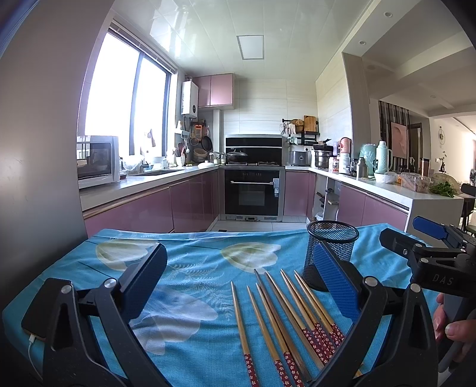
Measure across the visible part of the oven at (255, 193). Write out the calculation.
Real size ≈ 84.7 cm
Opposite edges: (222, 192), (283, 194)
Size in the image = √((283 − 222)² + (194 − 192)²) = 61 px
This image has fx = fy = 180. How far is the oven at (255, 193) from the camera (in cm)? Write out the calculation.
Distance = focal length × real size / size in the image = 180 × 84.7 / 61 = 249.9 cm
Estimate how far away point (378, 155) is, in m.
1.249
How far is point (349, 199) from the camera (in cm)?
116.9
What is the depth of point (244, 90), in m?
2.758
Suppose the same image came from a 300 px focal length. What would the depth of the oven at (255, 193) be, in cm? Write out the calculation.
Distance = focal length × real size / size in the image = 300 × 84.7 / 61 = 416.6 cm
